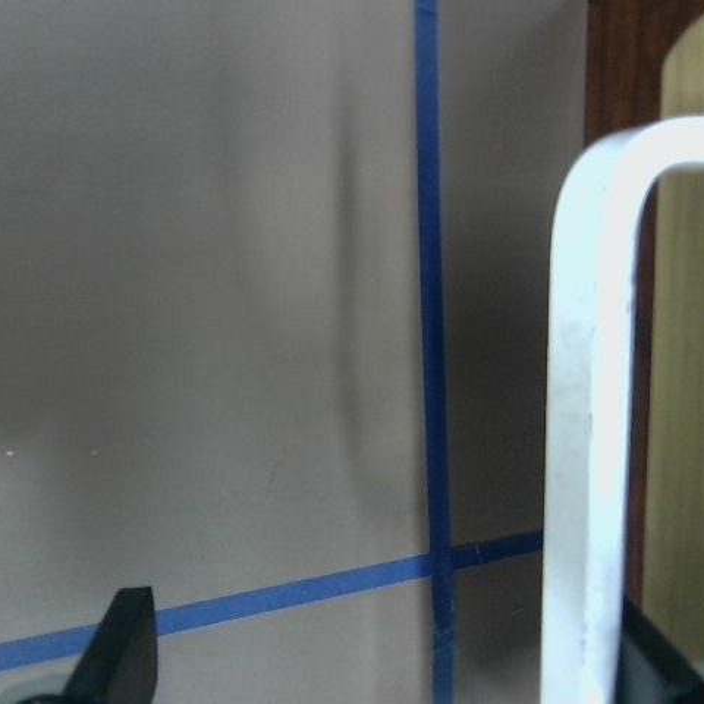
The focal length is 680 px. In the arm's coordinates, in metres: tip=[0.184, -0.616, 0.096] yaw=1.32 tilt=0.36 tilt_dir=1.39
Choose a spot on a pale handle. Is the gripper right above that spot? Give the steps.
Pale handle: at (585, 411)
Going straight down, the gripper lands at: (245, 488)
Gap right in the image: about 0.031 m
Gap up in the image: about 0.048 m
Image right, in the arm's axes = (cos(yaw), sin(yaw)) = (cos(1.32), sin(1.32)) = (0.248, 0.969)
Image up, in the arm's axes = (-sin(yaw), cos(yaw)) = (-0.969, 0.248)
Move = gap right * image right + gap up * image up = 0.031 * (0.248, 0.969) + 0.048 * (-0.969, 0.248) = (-0.039, 0.042) m
New position = tip + move = (0.184, -0.616) + (-0.039, 0.042) = (0.145, -0.574) m
Length of the move = sqrt((-0.039)^2 + 0.042^2) = 0.057 m
Lined up (within 0.02 m)? 0.057 >= 0.02, so no
